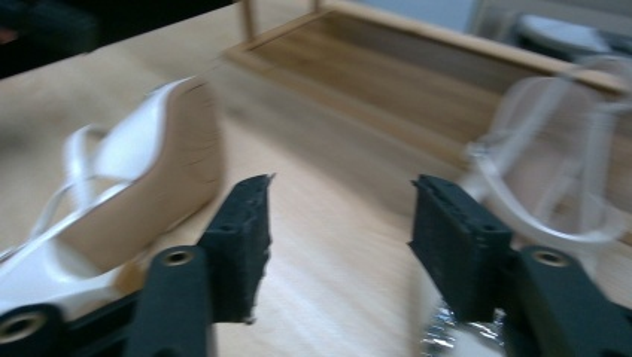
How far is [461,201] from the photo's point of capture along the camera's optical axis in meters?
0.084

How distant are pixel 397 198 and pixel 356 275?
0.073 metres

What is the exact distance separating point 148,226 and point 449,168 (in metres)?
0.233

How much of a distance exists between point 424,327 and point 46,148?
1.138ft

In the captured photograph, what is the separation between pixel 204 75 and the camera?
39.0cm

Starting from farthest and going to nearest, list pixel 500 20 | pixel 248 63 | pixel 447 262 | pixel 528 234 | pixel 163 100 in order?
1. pixel 500 20
2. pixel 248 63
3. pixel 163 100
4. pixel 528 234
5. pixel 447 262

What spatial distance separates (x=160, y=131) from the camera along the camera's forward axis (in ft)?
0.676

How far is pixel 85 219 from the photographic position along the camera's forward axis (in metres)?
0.179

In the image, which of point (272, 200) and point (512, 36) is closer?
point (272, 200)

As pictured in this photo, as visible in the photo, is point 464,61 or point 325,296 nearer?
point 325,296

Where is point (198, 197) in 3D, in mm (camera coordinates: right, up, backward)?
(-84, -14, -234)

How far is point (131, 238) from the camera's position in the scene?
20.2 centimetres

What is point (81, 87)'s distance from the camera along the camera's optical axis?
374 millimetres

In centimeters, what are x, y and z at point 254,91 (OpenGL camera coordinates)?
(-6.8, 9.7, -36.1)

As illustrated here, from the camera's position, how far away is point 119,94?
36.1 cm

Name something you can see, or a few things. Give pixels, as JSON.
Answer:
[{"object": "blurred straps", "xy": [596, 162]}]

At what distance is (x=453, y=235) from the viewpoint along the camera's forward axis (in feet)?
0.254

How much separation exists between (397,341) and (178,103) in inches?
7.89
